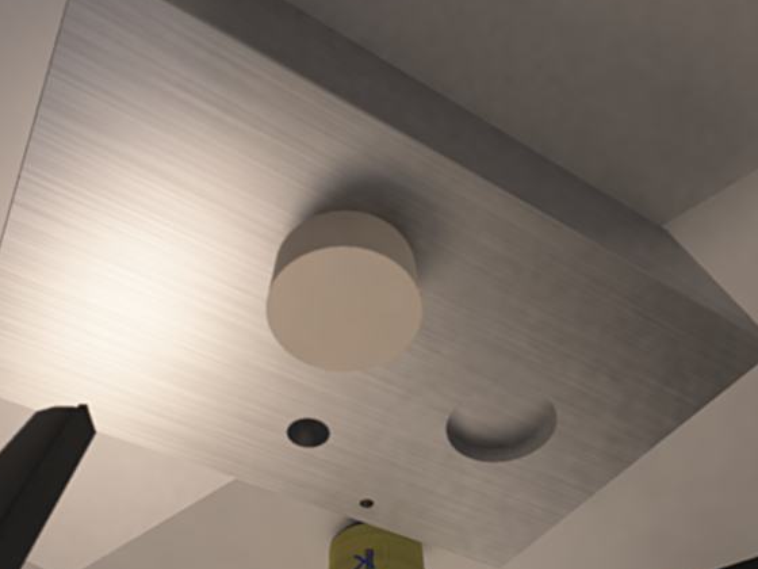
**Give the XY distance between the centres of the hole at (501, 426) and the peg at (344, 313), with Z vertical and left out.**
about 7cm

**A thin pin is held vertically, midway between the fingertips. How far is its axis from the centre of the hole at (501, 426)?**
about 8cm

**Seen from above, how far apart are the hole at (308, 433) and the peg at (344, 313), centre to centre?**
about 6cm

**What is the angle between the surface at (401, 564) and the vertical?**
about 0°

